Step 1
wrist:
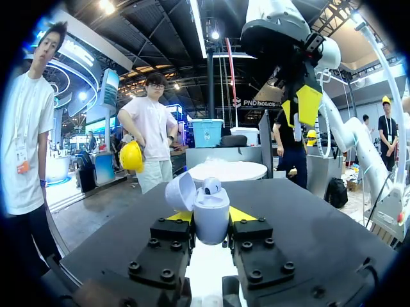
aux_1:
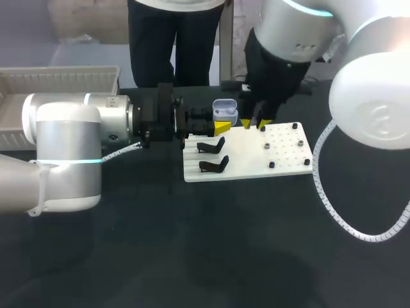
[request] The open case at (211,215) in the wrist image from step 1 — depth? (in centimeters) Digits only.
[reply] 7.9
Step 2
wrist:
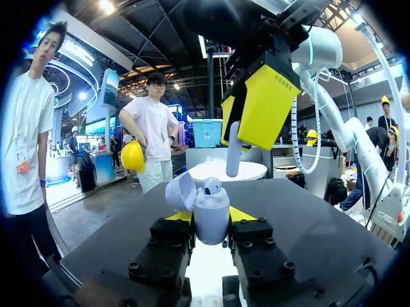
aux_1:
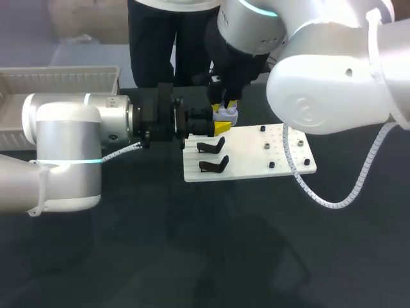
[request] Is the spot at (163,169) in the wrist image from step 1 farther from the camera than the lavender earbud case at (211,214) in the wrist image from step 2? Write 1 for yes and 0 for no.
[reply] 1
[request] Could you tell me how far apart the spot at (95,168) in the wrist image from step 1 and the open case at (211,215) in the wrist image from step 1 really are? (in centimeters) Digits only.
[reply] 318.8
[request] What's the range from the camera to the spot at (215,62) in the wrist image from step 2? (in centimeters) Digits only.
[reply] 342.8
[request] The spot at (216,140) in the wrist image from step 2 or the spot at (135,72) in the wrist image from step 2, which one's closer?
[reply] spot at (216,140) in the wrist image from step 2
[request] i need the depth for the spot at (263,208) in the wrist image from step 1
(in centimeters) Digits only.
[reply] 36.1
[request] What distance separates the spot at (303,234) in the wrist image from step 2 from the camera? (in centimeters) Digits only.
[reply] 20.3
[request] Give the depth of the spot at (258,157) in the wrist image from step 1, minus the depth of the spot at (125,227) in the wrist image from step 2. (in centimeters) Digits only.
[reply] 111.1
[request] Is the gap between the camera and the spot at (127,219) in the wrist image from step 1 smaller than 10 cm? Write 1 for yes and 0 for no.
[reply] 0
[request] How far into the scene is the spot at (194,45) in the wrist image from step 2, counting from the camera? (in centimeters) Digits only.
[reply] 314.2
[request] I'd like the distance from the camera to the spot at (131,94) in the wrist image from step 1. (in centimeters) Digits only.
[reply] 466.3
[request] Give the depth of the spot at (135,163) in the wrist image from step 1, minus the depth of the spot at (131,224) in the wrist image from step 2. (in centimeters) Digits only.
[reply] 53.5
